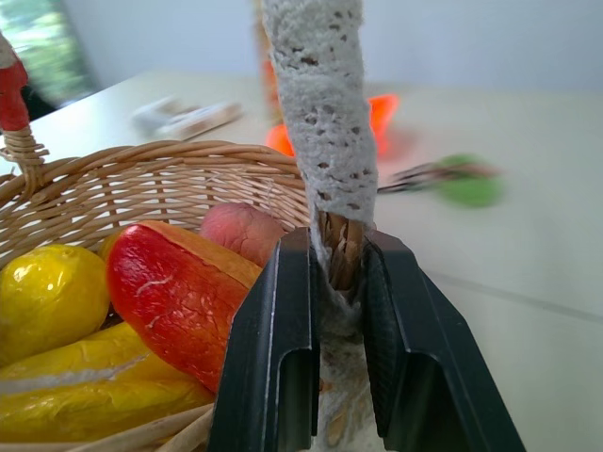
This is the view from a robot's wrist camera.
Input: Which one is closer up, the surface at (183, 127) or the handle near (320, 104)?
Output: The handle near (320, 104).
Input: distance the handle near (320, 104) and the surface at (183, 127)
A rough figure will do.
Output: About 47 centimetres.
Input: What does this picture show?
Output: A dark gripper is closed around the wrapped handle of a wicker basket holding what look like pieces of fruit.
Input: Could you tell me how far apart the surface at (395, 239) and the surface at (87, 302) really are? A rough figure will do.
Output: About 18 centimetres.
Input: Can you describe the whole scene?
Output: A wicker basket with yellow, red and pinkish fruit-like items sits on the left, and a dark gripper holds its handle, which is wrapped in pale, holey material. Behind it is a pale tabletop with blurry things on it, including a white object, something bright orange and something green. A plain, light wall is in the background.
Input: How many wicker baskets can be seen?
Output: One basket.
